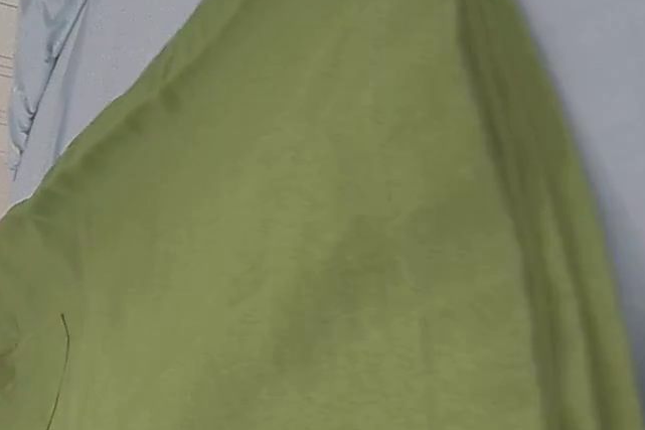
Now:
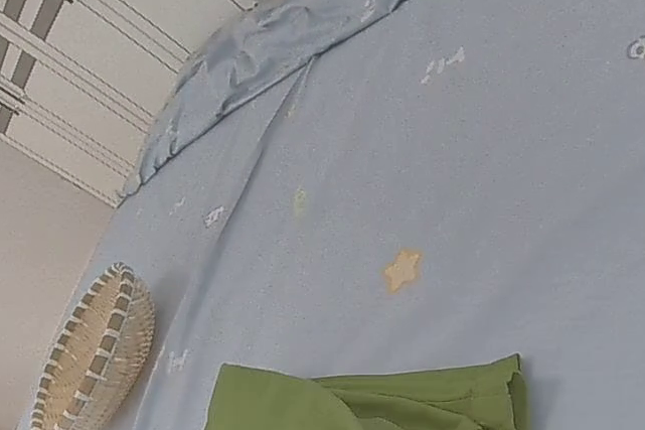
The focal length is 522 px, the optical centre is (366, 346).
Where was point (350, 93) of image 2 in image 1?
[117, 7]
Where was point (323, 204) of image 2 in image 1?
hidden
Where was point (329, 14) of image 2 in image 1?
out of view
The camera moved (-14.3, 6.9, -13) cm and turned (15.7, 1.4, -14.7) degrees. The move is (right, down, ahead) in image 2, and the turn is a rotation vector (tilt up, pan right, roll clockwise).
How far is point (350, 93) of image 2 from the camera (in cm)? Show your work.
Same point in image 1: (117, 7)
Lens distortion: too large to triangulate
Depth by eye ≈ 58.7 cm
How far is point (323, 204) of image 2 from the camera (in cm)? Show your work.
Same point in image 1: hidden, so can't triangulate
Depth by eye ≈ 50.0 cm
